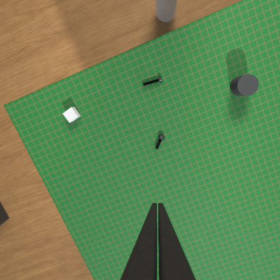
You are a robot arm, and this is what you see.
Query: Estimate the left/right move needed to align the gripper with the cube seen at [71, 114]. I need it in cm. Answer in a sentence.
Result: Measured left/right from the fingertips, the cube seen at [71, 114] sits 14.1 cm left.
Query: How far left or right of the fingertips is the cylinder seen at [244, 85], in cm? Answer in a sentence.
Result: The lateral move that lines the hand up with the cylinder seen at [244, 85] is 12.9 cm right.
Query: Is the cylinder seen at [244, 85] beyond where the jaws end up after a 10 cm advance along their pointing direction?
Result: yes
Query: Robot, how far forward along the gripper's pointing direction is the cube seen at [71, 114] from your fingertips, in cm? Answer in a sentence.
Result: Depth-wise, along the approach, the cube seen at [71, 114] lies in front of the fingers by 28.1 cm.
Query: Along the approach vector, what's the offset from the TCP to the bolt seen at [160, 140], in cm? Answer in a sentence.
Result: The fingertips would draw level with the bolt seen at [160, 140] after a forward move of 28.9 cm.
